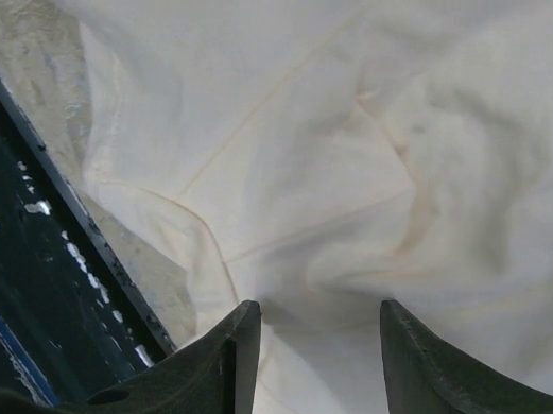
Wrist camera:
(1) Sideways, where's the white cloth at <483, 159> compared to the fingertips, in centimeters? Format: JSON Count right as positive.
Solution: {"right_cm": 4.8}
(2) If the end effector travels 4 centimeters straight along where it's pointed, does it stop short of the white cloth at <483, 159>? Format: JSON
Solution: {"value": false}
